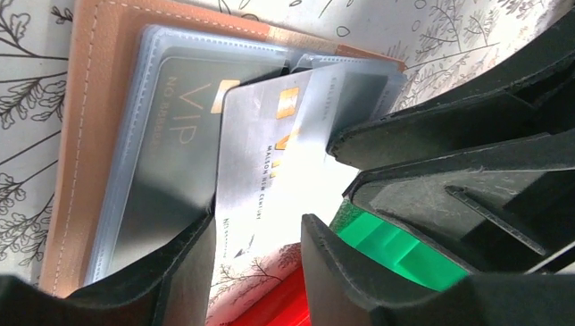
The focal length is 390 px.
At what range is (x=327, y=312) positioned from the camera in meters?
0.089

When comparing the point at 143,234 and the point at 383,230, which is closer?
the point at 143,234

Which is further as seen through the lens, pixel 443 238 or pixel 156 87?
pixel 443 238

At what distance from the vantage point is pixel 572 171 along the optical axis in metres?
0.146

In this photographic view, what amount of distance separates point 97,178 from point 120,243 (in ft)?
0.088

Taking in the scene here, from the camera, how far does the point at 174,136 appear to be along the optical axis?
0.356 feet

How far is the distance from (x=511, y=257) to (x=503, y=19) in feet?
0.631

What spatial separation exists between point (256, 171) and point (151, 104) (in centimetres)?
5.8

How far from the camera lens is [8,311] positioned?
0.032m

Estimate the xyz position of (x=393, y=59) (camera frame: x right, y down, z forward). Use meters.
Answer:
(0.052, -0.051, 0.192)

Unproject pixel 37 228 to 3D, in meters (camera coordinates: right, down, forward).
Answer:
(-0.071, 0.019, 0.104)

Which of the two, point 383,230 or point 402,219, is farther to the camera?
point 383,230

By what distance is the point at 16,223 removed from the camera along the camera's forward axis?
99mm

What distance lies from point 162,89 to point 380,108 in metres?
0.113

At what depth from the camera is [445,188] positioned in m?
0.143

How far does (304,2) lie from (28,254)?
11.7 cm

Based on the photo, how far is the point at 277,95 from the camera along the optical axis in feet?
0.424

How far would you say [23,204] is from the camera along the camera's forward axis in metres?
0.097

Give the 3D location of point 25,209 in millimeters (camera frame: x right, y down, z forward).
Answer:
(-71, 13, 98)

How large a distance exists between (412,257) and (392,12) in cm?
28.7

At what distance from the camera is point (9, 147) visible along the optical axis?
0.285 ft

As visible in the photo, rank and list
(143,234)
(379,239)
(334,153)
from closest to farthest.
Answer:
(143,234)
(334,153)
(379,239)

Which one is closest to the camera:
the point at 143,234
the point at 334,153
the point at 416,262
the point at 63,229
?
the point at 63,229
